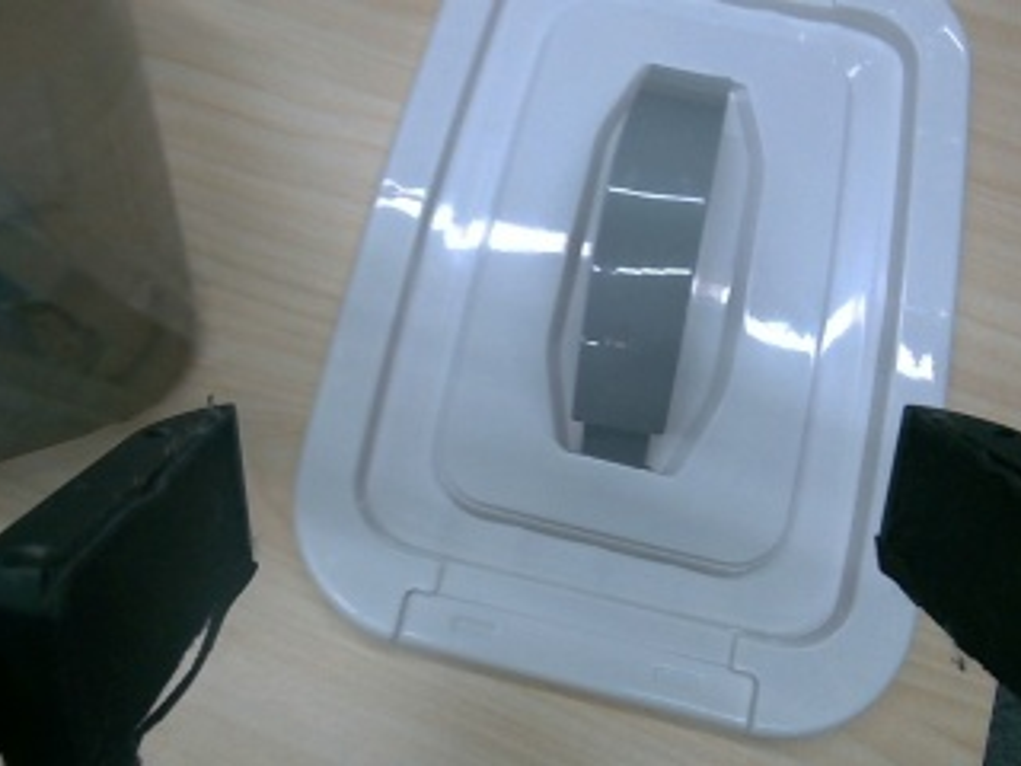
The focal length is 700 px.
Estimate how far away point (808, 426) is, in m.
0.200
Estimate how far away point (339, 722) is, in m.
0.183
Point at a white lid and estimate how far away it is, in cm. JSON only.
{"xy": [674, 588], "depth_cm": 19.0}
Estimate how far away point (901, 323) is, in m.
0.205
